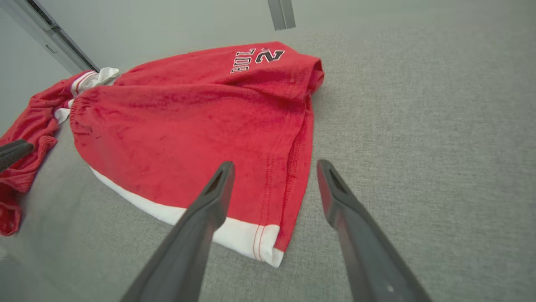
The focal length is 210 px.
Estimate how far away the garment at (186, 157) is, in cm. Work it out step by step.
Real span ~ 20.7 cm
Edges: (161, 220), (233, 46)
Span in the image = sqrt((233 - 161)**2 + (220 - 46)**2) = 188 px
Distance = focal length * real span / span in the image = 210 * 20.7 / 188 = 23.1 cm
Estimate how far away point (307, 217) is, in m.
0.159
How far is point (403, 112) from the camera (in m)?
0.186
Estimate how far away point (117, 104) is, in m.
0.260
